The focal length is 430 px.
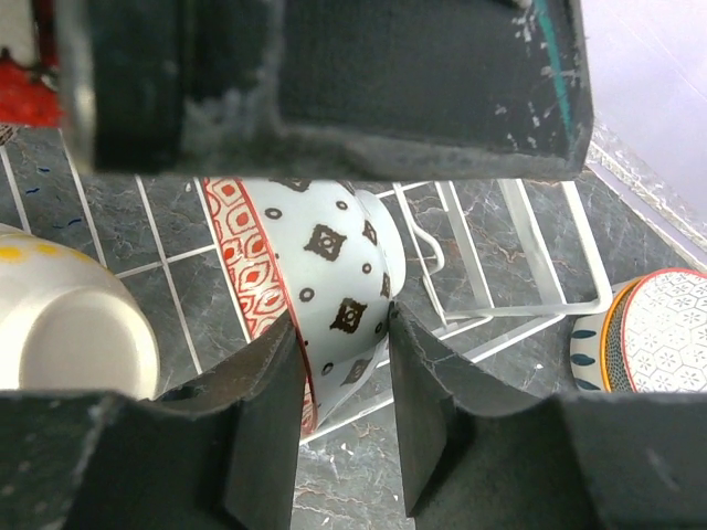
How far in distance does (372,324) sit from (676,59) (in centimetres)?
26.7

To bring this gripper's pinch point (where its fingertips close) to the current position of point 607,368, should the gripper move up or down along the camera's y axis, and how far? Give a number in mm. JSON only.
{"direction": "down", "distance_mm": 46}

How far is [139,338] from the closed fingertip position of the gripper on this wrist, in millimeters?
75

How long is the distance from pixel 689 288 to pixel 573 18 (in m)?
0.293

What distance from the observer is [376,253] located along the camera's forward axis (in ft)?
0.434

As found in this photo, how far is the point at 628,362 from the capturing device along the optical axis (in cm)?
24.4

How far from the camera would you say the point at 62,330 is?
0.127m

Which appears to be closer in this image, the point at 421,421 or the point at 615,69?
the point at 421,421

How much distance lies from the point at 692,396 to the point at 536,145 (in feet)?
0.152

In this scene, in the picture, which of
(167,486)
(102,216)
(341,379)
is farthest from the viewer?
(102,216)

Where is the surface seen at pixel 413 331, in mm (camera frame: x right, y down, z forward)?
(16, 17, 112)

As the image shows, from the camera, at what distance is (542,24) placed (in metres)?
0.063

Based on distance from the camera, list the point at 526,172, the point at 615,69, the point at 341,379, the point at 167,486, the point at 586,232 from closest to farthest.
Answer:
the point at 167,486
the point at 526,172
the point at 341,379
the point at 586,232
the point at 615,69

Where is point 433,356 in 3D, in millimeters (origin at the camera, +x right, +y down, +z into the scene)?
(18, 20, 96)

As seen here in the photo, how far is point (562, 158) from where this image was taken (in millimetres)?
76

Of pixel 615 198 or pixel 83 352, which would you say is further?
pixel 615 198

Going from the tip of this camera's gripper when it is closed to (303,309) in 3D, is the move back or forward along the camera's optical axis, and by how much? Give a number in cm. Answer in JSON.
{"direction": "back", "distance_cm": 3.5}

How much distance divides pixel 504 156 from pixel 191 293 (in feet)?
0.748

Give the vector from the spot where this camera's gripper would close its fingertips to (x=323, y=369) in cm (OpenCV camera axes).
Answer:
(-0.7, 1.2, -2.7)

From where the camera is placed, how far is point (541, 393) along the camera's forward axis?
12.13 inches

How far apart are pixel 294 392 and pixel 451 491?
0.042 meters

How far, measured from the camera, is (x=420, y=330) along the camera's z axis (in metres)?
0.114

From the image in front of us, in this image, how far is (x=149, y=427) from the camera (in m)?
0.035

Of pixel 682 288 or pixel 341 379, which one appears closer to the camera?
pixel 341 379

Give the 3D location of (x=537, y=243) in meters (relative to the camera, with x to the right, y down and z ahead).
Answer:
(0.084, -0.010, 0.196)

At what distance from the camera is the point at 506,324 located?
1.014ft

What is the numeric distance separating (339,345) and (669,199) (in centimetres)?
34.2
